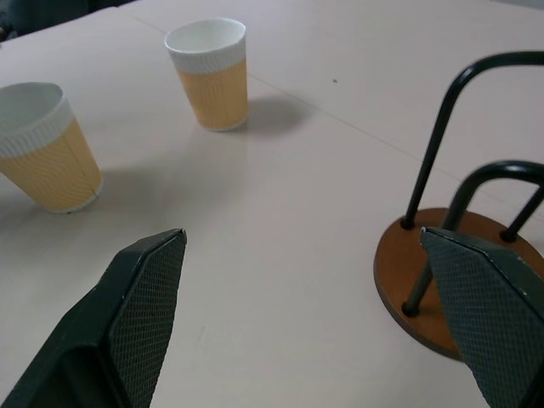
For the point at <141, 267> and the point at <87, 192>, which is farther from the camera? -> The point at <87, 192>
For the point at <38, 128> and the point at <291, 172>, which is farther from the camera? -> The point at <291, 172>
For the point at <35, 296> and the point at <480, 314>, which is farther from the camera? -> The point at <35, 296>
Need depth of the point at <148, 246> from the camera. [cm] -> 8.1 centimetres
Please determine how far apart the point at <87, 192> and the point at <35, 296> are. [cm] -> 8.9 centimetres
